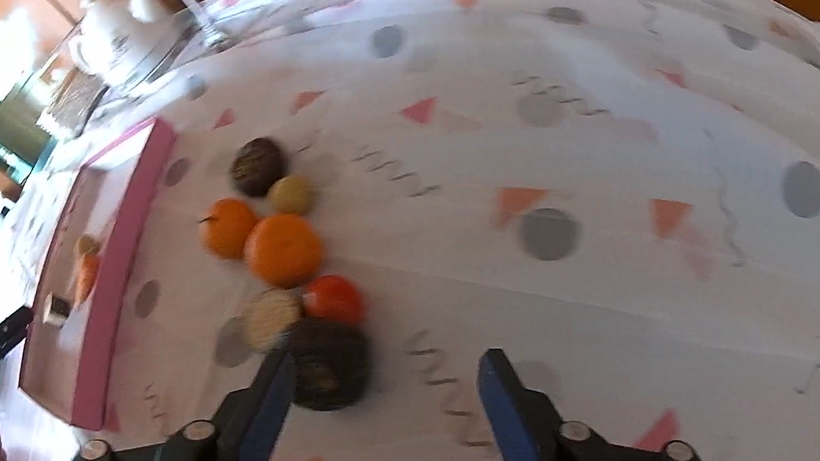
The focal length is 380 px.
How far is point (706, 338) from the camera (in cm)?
12.7
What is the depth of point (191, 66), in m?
0.343
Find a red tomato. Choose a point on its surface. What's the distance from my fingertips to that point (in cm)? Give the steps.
Where the fingertips would meet: pixel (389, 357), depth ~ 12.9 cm
Red tomato: pixel (333, 297), depth ~ 17.9 cm
Forward = object depth - fingertip depth = 17.9 - 12.9 = 5.0 cm
Right of the fingertips ~ -2.6 cm
Down from the fingertips ~ -1.5 cm
Total distance = sqrt(forward**2 + right**2 + down**2) = sqrt(5.0**2 + (-2.6)**2 + (-1.5)**2) = 5.8 cm
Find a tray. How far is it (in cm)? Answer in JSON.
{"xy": [85, 359], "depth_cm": 21.5}
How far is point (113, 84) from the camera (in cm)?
44.0
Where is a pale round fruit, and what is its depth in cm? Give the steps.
Position in the image: (292, 194)
Edges: (269, 191), (313, 196)
Size in the image = sqrt((313 - 269)**2 + (196 - 191)**2) = 44 px
Actual size ~ 2.7 cm
Distance from the camera = focal length * actual size / size in the image = 380 * 2.7 / 44 = 23.3 cm
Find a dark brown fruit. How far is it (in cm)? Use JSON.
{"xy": [261, 163], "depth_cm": 23.9}
